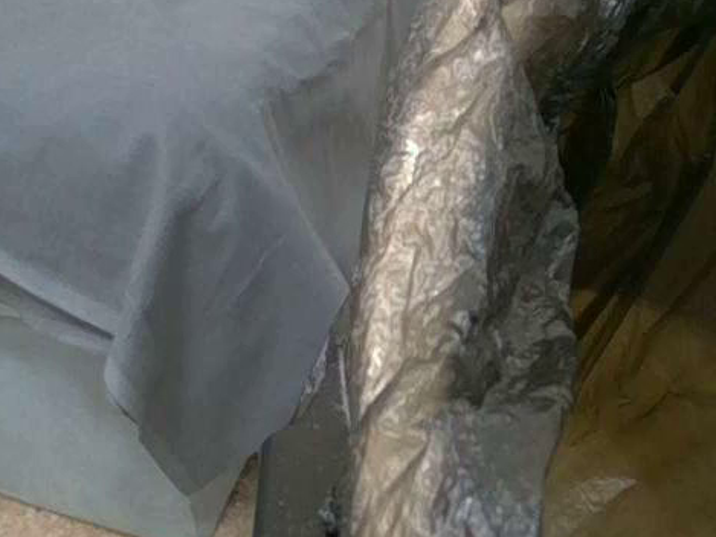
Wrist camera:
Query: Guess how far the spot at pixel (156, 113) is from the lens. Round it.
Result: 0.39 meters
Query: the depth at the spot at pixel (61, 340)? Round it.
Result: 0.48 meters
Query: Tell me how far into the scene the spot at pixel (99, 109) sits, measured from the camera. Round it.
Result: 0.39 meters
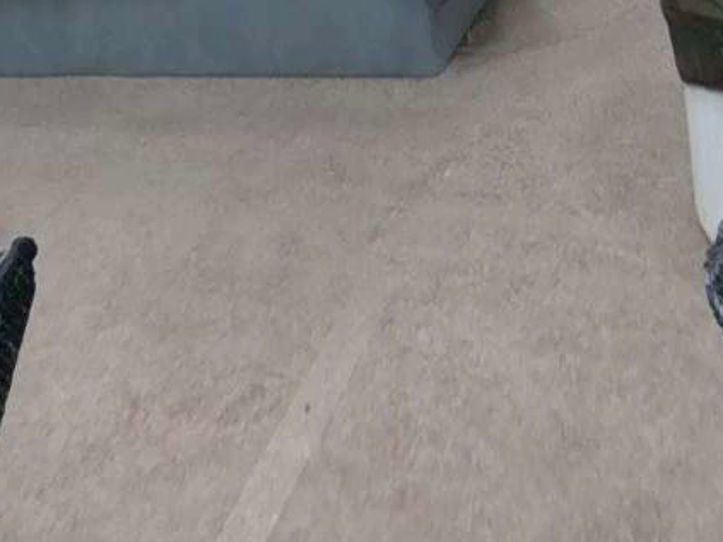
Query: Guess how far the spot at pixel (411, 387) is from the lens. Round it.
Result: 0.73 meters
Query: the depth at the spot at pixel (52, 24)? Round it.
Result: 1.43 meters
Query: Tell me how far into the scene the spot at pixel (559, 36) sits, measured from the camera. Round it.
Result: 1.12 meters
